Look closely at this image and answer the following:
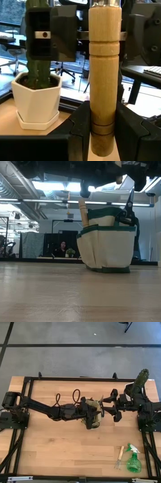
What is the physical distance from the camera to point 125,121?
0.234 feet

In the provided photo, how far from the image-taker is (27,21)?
6.90 inches

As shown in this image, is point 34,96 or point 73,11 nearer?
point 73,11

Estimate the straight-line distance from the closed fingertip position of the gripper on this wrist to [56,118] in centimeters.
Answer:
38.4

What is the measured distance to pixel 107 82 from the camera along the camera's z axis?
0.267 feet

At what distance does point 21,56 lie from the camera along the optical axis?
10.967 ft

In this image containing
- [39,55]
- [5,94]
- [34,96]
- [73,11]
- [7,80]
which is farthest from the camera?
[7,80]

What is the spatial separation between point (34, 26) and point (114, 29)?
133 millimetres

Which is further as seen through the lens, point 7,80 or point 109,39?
point 7,80

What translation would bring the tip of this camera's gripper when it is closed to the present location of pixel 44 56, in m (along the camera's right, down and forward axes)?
(-0.060, -0.050, 0.076)

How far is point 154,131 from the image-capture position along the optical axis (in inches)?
2.39

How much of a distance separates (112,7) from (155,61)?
0.306 ft

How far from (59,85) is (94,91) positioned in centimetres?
32.9

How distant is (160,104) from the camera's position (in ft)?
7.805

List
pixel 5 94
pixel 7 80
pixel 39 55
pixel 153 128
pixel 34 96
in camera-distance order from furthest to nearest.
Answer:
pixel 7 80 > pixel 5 94 > pixel 34 96 > pixel 39 55 > pixel 153 128

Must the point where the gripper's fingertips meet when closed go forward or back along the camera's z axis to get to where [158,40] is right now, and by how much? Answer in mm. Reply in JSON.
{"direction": "forward", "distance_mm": 28}

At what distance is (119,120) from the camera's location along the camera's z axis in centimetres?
8.0

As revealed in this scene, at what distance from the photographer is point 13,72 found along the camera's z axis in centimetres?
297.9

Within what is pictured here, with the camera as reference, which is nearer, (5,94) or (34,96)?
(34,96)

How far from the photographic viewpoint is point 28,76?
1.355 ft

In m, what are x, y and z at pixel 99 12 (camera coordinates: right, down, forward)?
(0.009, -0.034, 0.072)

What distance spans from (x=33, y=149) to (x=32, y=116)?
398 millimetres

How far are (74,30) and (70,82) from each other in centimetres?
258.6

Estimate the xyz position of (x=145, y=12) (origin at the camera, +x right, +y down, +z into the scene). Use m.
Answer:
(0.063, -0.067, 0.138)

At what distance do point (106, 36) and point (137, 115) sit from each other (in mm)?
46

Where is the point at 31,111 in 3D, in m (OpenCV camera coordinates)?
(-0.133, 0.083, 0.395)

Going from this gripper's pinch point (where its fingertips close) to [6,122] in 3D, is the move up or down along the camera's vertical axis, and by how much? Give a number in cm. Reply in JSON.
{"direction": "down", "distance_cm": 10.6}
